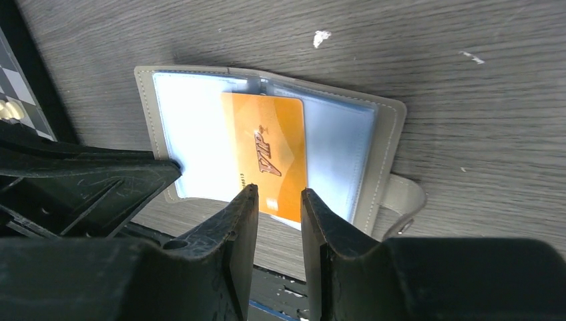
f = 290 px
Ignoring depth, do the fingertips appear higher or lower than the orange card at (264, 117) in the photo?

Lower.

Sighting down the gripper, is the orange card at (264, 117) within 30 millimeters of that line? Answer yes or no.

yes

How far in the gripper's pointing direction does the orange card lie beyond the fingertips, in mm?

Roughly 41 millimeters.

